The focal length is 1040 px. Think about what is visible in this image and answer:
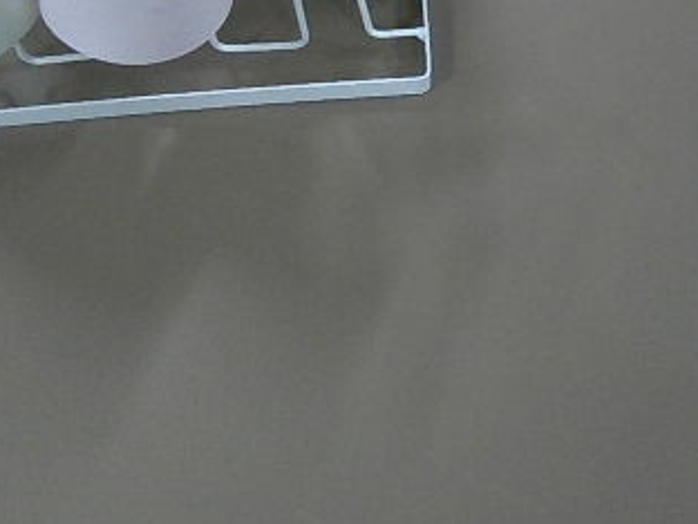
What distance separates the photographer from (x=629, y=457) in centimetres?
42.8

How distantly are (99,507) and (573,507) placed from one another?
189 mm

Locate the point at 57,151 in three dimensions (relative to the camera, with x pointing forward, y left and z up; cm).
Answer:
(49.2, 13.3, 5.1)

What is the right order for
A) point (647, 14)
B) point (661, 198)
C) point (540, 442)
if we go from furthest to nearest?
1. point (647, 14)
2. point (661, 198)
3. point (540, 442)

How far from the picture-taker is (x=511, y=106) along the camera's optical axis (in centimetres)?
48.3

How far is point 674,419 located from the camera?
16.99 inches

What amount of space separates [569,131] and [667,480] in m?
0.162

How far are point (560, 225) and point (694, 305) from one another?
0.069 m

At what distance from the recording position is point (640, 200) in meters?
0.463

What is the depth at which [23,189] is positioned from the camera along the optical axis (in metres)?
0.487

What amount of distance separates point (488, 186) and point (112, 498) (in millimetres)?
204

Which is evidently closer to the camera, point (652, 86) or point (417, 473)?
point (417, 473)

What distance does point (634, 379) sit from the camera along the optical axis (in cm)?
43.8

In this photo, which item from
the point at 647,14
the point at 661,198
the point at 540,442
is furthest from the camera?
the point at 647,14

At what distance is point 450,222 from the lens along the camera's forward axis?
0.467 meters

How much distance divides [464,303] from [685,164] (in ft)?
0.404

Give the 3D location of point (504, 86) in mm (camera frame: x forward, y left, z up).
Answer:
(487, -74, 83)

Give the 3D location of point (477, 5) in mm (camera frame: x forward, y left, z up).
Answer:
(502, -63, 126)

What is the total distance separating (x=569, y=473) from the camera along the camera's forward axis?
42.8 centimetres

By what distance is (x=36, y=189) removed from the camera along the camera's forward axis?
0.487 metres

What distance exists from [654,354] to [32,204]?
282 mm

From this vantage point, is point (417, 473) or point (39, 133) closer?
point (417, 473)

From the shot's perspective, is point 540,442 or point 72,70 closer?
point 540,442
